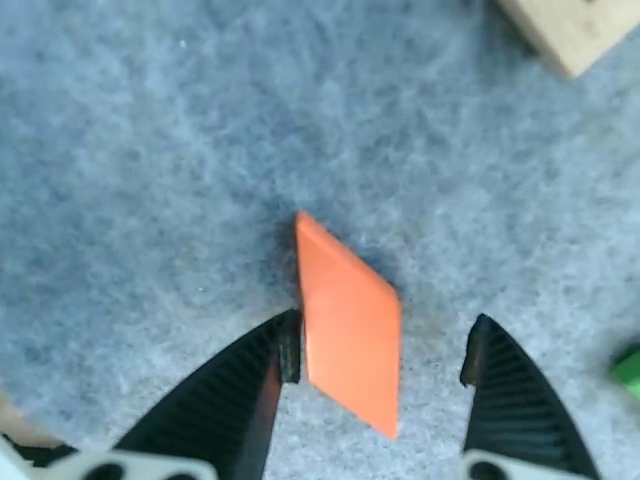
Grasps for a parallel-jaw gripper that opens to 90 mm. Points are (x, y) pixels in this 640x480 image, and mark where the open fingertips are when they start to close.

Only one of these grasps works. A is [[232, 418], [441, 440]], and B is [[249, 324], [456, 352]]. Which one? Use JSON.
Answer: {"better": "B", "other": "slips"}

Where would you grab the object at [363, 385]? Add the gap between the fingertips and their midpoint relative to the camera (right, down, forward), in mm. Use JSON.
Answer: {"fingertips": [[268, 334], [439, 329]], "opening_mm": 47, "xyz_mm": [6, 25, 123]}

